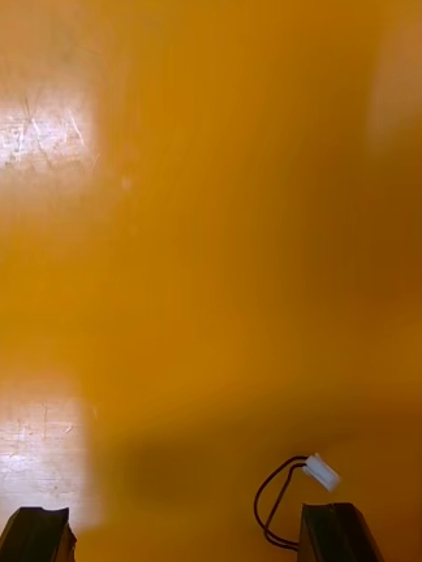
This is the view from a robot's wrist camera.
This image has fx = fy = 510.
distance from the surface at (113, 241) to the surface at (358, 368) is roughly 6.8cm
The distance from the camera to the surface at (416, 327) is 12.7cm.
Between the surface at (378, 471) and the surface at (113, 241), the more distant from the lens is the surface at (378, 471).
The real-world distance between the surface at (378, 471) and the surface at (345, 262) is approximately 6.0cm.
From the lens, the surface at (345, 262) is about 12.1cm away.
